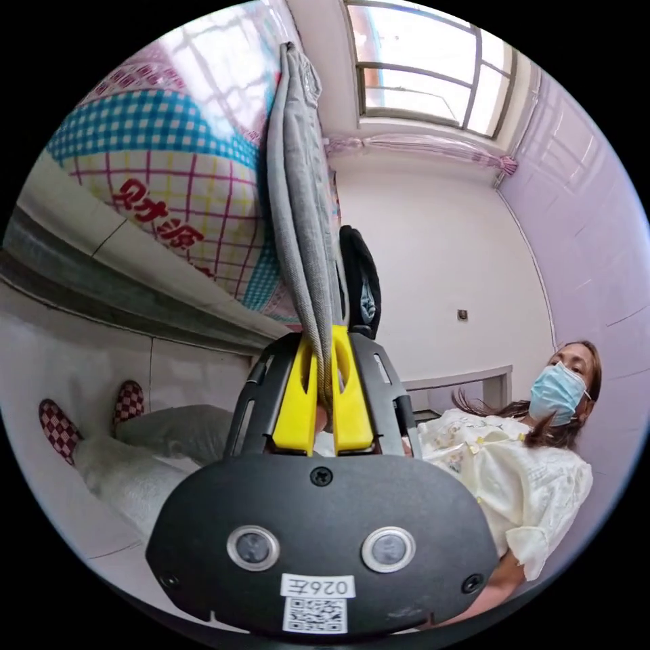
The distance from the camera to the spot at (447, 233) comes out to 1.3 metres.
The distance from the camera to the spot at (365, 170) comes out to 1.5 metres.
The distance from the camera to the spot at (483, 294) comes out to 1.2 metres.
The distance from the camera to the spot at (385, 342) comes out to 1.3 metres.
The distance from the camera to the spot at (487, 354) comes out to 1.2 metres.
The distance from the camera to the spot at (456, 368) comes out to 1.2 metres.
